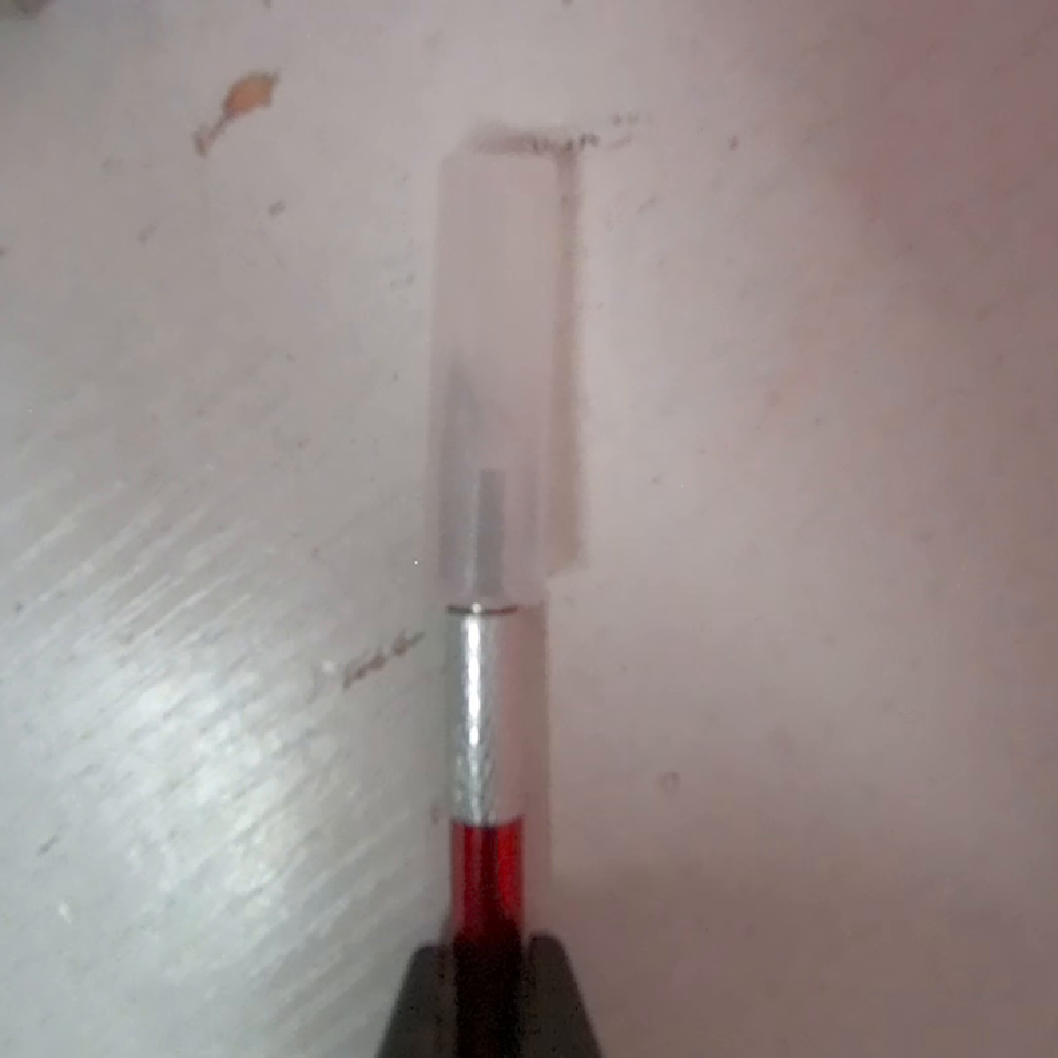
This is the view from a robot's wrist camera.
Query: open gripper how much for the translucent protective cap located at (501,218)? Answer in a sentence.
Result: I'd estimate 0.5 inches.
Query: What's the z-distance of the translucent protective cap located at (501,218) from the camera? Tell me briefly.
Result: Roughly 3.7 inches from the viewpoint.
